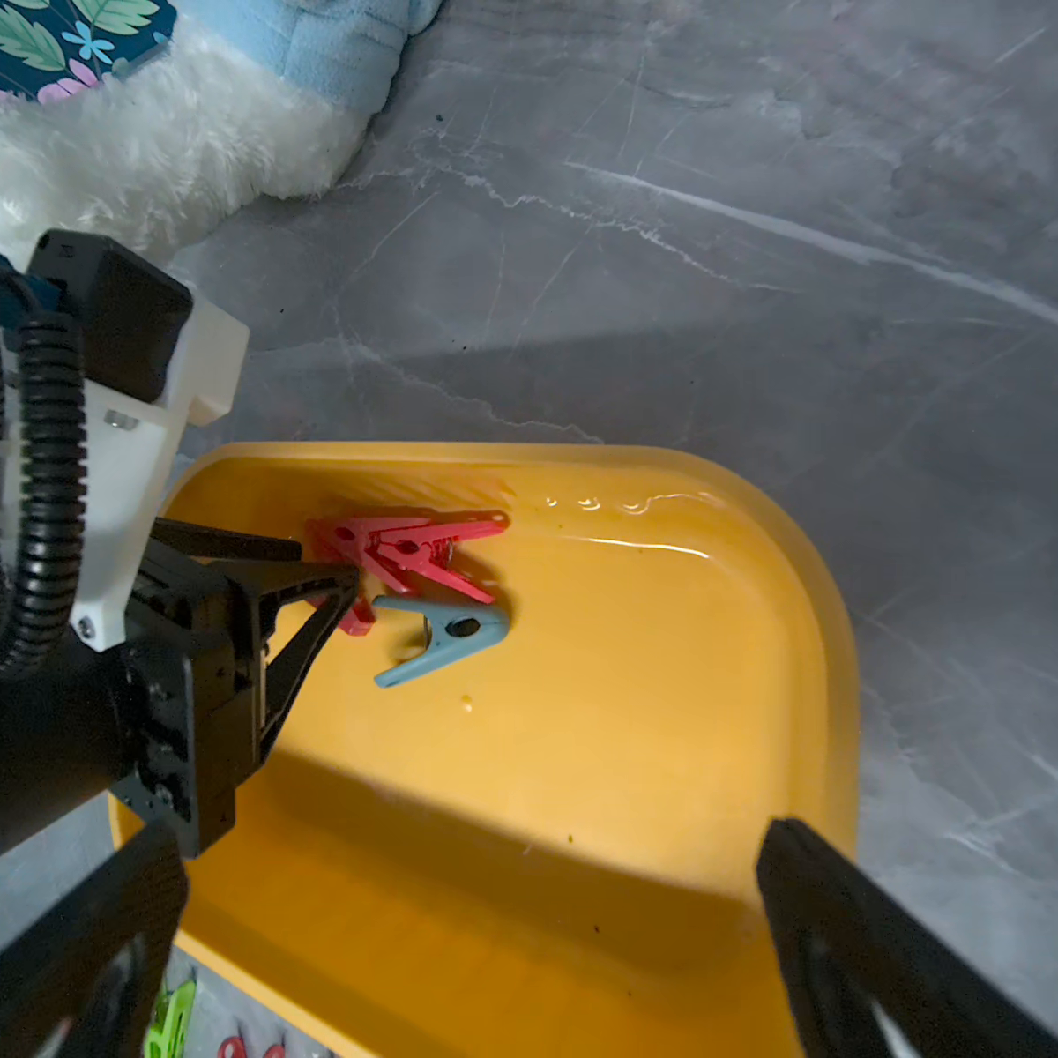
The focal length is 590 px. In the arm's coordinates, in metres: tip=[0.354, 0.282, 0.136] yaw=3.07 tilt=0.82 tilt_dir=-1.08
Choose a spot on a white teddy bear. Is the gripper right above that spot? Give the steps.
White teddy bear: at (151, 139)
Where the gripper would land: (638, 747)
Offset right in the image ~ -0.147 m
Offset up in the image ~ 0.204 m
Image right, in the arm's axes = (cos(yaw), sin(yaw)) = (cos(3.07), sin(3.07)) = (-0.997, 0.072)
Image up, in the arm's axes = (-sin(yaw), cos(yaw)) = (-0.072, -0.997)
Move = offset right * image right + offset up * image up = -0.147 * (-0.997, 0.072) + 0.204 * (-0.072, -0.997) = (0.132, -0.214) m
Goal = tip + move = (0.354, 0.282) + (0.132, -0.214) = (0.486, 0.068) m
Distance to move = sqrt(0.132**2 + (-0.214)**2) = 0.251 m
Lined up (within 0.02 m)? 0.251 >= 0.02, so no
